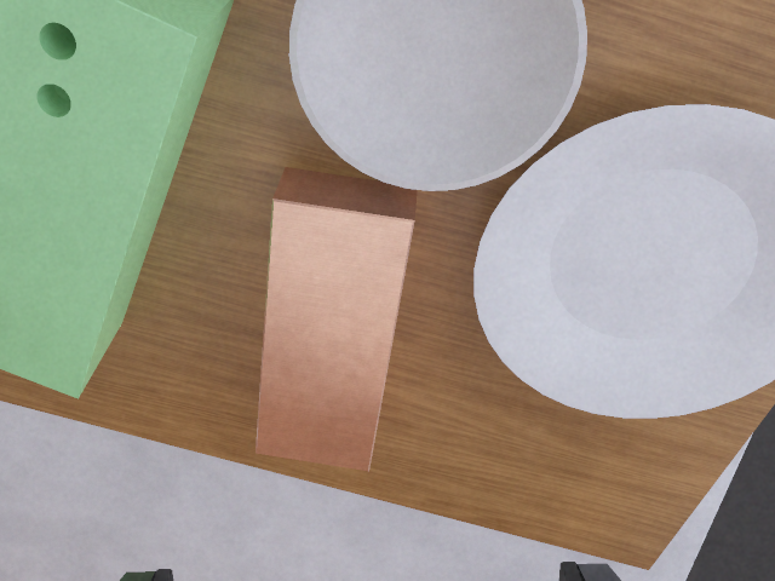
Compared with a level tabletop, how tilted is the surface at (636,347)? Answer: 27 degrees.
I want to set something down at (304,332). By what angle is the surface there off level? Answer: 0 degrees.
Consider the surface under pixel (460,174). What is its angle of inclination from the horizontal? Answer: 60 degrees.
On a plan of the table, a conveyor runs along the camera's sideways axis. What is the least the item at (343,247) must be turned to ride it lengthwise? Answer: 82 degrees.
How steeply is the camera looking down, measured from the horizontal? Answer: 56 degrees.
